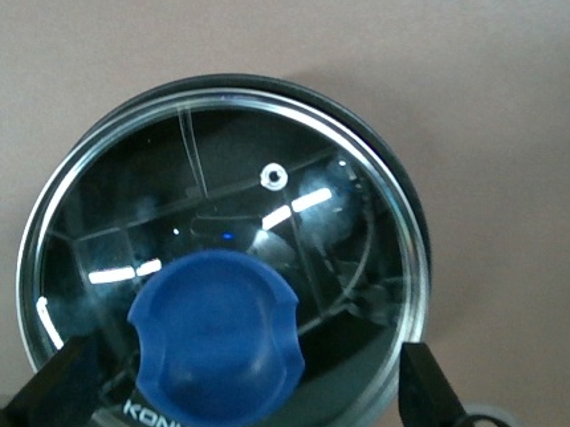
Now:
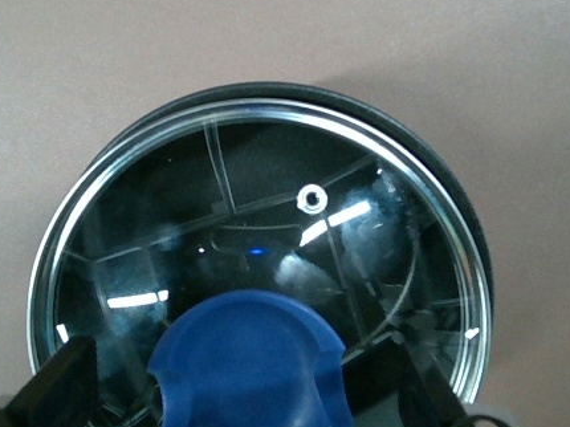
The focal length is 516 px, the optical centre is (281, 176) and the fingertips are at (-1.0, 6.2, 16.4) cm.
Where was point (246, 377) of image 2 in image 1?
[213, 327]
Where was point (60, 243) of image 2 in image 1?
[44, 223]
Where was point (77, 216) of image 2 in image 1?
[60, 197]
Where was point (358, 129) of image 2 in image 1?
[317, 117]
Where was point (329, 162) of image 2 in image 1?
[293, 150]
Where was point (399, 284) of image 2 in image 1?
[355, 262]
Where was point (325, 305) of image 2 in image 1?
[284, 274]
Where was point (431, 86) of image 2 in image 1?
[386, 83]
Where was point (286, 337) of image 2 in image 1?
[248, 291]
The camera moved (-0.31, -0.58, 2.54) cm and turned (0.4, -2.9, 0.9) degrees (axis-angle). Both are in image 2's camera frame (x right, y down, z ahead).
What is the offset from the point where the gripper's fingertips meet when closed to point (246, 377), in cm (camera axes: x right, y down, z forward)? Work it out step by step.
Same point in image 1: (213, 327)
Lens distortion: small
Without the rotation = (213, 327) rotated by (-0.4, 2.9, -0.9) degrees = (242, 331)
Disparity in y = 331 - 377 = -46 px
Pixels from centre = 331 - 176 = 155 px
Depth = (focal length * move down - pixels from centre * move ahead) / disparity = (516 * (-0.58) - 155 * 2.54) / (-46) = (-299.28 - 393.7) / (-46) = -692.98 / (-46) = 15.1 cm
Right of the camera = (x - centre x) * depth / focal length = (246 - 281) * 15.1 / 516 = -1.0 cm
Down from the camera = (y - centre y) * depth / focal length = (377 - 176) * 15.1 / 516 = 5.9 cm
Offset = (right, down, depth) - fingertips = (-1.0, 5.9, 15.1) - (-1.0, 6.2, 16.4) = (0.0, -0.3, -1.3) cm
Between the fingers? yes
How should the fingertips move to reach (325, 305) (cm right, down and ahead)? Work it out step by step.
Same point in image 1: (284, 274)
Lens distortion: small
Without the rotation = (284, 274) rotated by (-0.4, 2.9, -0.9) degrees = (312, 278)
Disparity in y = 278 - 305 = -27 px
Pixels from centre = 278 - 176 = 102 px
Depth = (focal length * move down - pixels from centre * move ahead) / disparity = (516 * (-0.58) - 102 * 2.54) / (-27) = (-299.28 - 259.08) / (-27) = -558.36 / (-27) = 20.7 cm
Right of the camera = (x - centre x) * depth / focal length = (325 - 281) * 20.7 / 516 = 1.8 cm
Down from the camera = (y - centre y) * depth / focal length = (305 - 176) * 20.7 / 516 = 5.2 cm
Offset = (right, down, depth) - fingertips = (1.8, 5.2, 20.7) - (-1.0, 6.2, 16.4) = (2.8, -1.0, 4.3) cm
Between the fingers? no
